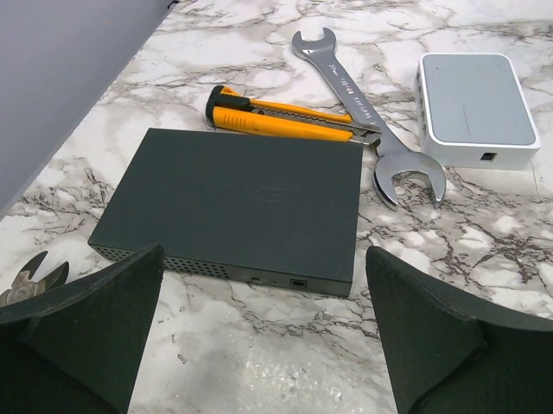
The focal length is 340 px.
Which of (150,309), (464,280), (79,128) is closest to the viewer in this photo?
(150,309)

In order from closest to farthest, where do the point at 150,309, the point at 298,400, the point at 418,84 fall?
1. the point at 150,309
2. the point at 298,400
3. the point at 418,84

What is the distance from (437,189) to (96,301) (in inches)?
8.13

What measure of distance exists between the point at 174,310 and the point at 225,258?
47 millimetres

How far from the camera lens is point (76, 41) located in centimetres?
33.8

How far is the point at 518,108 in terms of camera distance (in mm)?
235

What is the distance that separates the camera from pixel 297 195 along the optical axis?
0.21m

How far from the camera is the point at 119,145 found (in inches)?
11.15

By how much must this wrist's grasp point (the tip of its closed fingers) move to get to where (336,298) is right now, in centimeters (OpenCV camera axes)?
(4.0, 3.2, 4.8)

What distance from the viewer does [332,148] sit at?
226 millimetres

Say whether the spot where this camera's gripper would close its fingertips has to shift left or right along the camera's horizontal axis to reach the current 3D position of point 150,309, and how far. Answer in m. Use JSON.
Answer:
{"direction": "left", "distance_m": 0.044}

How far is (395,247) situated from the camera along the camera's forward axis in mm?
212

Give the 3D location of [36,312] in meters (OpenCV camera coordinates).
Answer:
(-0.056, 0.023, 0.077)

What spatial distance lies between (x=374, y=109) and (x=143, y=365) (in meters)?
0.24

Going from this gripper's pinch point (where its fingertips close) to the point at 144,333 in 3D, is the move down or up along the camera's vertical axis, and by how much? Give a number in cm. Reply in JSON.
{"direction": "down", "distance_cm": 2.8}

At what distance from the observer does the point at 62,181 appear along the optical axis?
0.876 feet

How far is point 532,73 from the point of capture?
0.28m

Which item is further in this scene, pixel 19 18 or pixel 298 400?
pixel 19 18

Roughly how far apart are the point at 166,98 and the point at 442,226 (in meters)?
0.26

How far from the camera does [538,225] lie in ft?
0.69

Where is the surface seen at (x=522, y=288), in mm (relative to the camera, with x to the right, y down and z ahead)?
(138, 44, 191)

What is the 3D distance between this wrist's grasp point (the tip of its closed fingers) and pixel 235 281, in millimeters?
67

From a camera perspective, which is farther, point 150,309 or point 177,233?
point 177,233

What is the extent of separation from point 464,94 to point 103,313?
0.27 m

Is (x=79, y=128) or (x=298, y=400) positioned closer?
(x=298, y=400)

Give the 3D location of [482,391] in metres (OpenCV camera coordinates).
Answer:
(0.040, 0.036, 0.067)

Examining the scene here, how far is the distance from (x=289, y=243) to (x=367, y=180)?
3.34 inches
